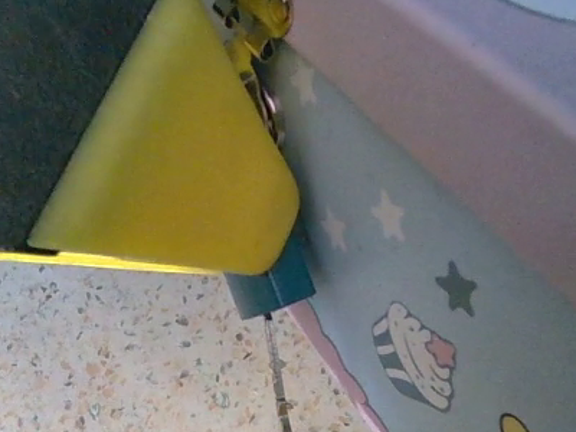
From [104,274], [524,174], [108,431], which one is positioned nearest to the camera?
[524,174]

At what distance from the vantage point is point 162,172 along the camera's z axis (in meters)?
0.068

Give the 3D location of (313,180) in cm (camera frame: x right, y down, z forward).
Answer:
(0.4, -0.5, 8.9)

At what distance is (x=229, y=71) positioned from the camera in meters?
0.073

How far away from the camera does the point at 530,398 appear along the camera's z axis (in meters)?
0.064

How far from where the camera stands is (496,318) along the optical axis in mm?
64

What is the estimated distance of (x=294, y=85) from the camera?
0.273 ft

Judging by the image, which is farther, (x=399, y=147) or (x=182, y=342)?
(x=182, y=342)

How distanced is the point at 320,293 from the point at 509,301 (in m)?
0.046

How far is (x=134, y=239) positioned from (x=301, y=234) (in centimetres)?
3.5

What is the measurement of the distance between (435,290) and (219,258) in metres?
0.030

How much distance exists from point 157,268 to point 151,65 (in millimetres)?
28

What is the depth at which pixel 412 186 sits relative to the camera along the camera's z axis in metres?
0.069

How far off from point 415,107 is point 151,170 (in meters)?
0.031

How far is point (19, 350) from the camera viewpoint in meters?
0.189

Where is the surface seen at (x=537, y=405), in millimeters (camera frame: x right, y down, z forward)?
(29, 22, 64)

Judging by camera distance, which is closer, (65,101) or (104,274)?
(65,101)

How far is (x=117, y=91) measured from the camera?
2.53 inches

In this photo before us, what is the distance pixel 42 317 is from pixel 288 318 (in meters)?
0.088

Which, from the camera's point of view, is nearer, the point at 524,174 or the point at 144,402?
the point at 524,174

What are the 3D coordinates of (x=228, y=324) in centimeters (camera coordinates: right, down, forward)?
(-1.9, 3.5, 17.7)

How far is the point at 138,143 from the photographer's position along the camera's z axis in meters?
0.065

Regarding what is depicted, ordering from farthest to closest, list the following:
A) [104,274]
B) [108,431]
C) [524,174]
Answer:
1. [104,274]
2. [108,431]
3. [524,174]
